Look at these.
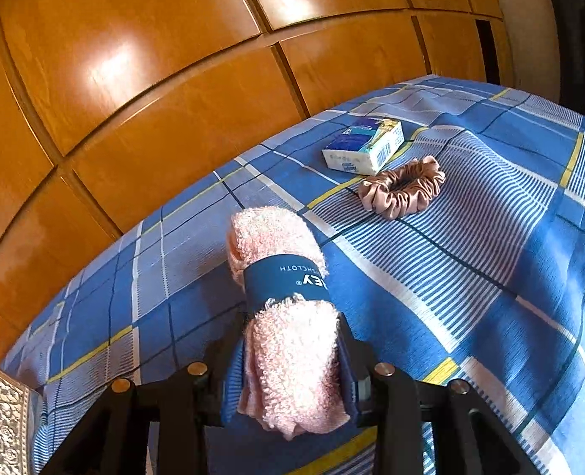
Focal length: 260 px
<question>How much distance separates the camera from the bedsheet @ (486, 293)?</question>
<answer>3.9 in.</answer>
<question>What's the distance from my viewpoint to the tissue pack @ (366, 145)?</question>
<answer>8.4 in.</answer>
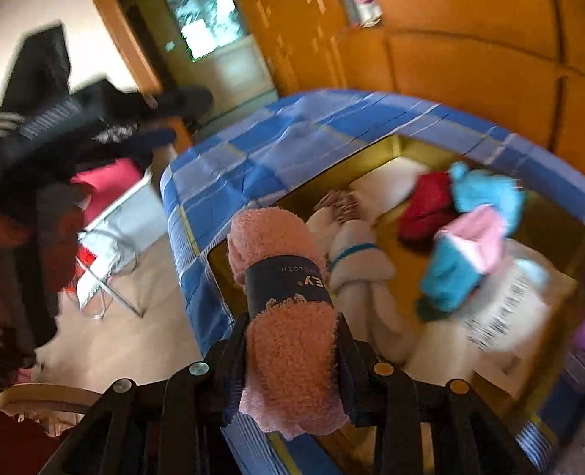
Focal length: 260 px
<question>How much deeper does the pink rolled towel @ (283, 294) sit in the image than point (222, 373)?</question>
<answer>1.4 in.</answer>
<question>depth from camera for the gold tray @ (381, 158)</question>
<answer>12.0 in.</answer>
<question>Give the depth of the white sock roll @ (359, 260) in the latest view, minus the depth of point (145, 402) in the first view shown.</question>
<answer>5.1 in.</answer>
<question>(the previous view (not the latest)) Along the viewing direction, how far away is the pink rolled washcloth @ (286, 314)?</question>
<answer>3.8 in.</answer>
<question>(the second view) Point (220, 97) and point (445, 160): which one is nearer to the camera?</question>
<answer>Point (445, 160).</answer>
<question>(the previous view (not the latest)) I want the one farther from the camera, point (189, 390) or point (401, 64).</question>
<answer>Point (401, 64).</answer>
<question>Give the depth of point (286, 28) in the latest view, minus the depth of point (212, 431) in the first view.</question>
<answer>41.4 in.</answer>
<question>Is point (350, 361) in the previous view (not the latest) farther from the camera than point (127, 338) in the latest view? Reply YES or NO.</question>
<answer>NO.</answer>
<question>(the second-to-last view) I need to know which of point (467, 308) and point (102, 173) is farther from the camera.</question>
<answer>Point (102, 173).</answer>
